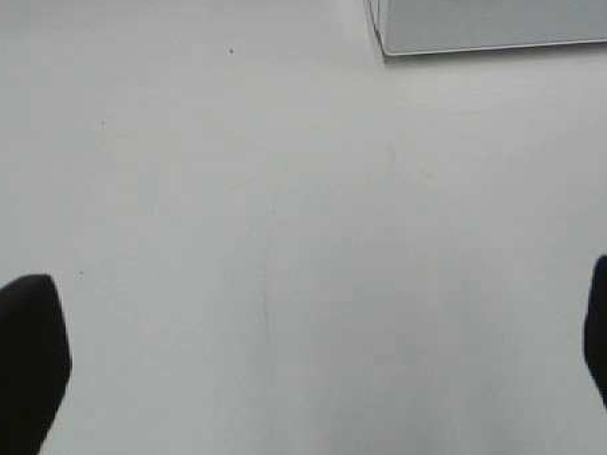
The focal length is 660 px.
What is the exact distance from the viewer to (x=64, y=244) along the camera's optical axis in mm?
443

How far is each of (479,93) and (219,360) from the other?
0.934 ft

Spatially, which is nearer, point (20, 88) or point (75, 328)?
point (75, 328)

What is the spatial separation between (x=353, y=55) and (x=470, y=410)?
0.301 metres

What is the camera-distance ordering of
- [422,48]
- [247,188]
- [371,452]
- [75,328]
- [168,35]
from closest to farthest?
[371,452], [75,328], [247,188], [422,48], [168,35]

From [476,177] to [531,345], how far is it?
127mm

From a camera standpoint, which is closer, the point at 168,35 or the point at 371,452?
the point at 371,452

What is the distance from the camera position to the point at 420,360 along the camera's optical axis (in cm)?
38.3

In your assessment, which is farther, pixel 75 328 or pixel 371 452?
pixel 75 328

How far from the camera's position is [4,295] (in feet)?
0.365

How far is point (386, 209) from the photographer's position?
0.446 metres

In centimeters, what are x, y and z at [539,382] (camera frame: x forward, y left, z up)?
(37.2, -13.2, -8.6)

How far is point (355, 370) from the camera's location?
383mm

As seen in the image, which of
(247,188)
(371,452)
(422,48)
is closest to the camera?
(371,452)

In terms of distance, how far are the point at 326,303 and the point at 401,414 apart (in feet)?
0.260

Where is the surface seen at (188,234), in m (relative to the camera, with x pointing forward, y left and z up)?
(0.442, 0.076, -0.005)

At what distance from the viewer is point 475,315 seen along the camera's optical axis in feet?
1.306

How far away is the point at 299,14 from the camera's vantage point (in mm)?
574

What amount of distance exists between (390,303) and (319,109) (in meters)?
0.174

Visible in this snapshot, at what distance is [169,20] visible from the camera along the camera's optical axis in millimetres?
576

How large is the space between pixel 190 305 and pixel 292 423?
0.318ft

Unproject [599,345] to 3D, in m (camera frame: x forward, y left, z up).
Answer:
(0.118, -0.052, -0.021)

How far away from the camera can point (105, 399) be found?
38.1cm
